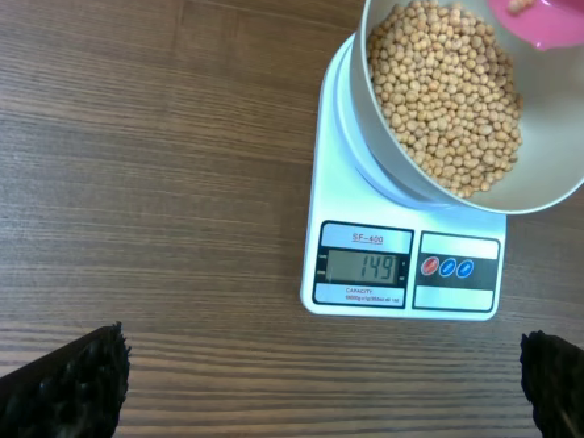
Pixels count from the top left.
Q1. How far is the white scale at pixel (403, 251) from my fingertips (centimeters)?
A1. 20.6

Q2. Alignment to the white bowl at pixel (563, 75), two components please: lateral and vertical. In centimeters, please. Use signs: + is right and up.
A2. 15.2, 2.3

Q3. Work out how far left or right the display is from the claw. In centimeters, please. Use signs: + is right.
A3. 1.5

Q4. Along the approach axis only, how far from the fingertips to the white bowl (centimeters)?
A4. 22.2

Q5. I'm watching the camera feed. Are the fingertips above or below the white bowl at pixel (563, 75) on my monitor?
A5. below

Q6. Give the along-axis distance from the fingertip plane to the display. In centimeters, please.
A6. 16.7

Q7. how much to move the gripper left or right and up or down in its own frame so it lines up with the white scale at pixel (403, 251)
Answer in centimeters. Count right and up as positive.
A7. 4.6, -8.9

